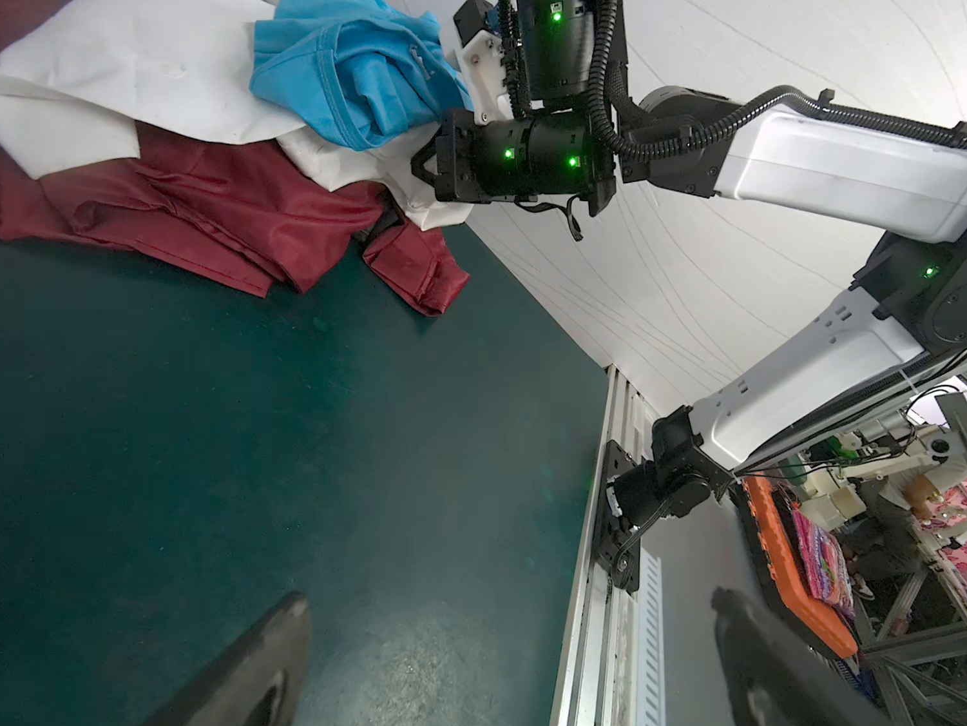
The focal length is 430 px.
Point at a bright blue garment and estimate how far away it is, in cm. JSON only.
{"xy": [349, 62], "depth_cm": 34.3}
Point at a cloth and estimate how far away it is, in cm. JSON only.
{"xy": [100, 62], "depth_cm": 30.8}
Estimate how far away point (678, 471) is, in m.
0.48
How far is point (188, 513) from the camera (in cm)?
25.1
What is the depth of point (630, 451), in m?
0.68
